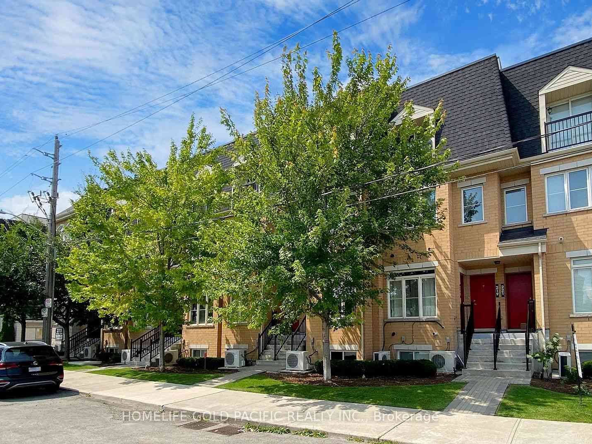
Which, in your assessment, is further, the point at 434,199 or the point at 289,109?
the point at 434,199

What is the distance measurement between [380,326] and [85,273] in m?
10.7

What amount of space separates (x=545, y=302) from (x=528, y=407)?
6142 mm

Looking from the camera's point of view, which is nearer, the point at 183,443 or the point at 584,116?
the point at 183,443

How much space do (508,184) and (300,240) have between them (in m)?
9.19

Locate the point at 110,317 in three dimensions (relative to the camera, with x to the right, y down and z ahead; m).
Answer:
(-9.66, 4.97, 26.10)

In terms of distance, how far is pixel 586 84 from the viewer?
1654 cm

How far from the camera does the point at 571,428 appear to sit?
29.9 feet

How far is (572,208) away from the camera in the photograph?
16158 millimetres

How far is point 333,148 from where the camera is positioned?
45.4 ft

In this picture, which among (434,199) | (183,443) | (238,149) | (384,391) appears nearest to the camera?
(183,443)

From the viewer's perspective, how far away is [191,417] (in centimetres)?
1155

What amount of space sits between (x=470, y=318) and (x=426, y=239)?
10.1ft

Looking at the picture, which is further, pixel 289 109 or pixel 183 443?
pixel 289 109

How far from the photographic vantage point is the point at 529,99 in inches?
704

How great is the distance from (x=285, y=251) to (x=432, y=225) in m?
4.24

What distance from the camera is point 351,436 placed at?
920 cm

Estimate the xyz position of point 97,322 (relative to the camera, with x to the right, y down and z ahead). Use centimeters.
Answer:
(-1200, 603, 3023)

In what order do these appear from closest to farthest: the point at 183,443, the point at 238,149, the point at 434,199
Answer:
the point at 183,443 < the point at 238,149 < the point at 434,199

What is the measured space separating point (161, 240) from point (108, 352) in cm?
1160

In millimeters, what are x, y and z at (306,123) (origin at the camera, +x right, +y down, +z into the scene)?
(292, -2681, 13882)

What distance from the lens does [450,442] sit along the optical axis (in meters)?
8.43

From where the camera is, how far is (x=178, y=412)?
39.6 feet
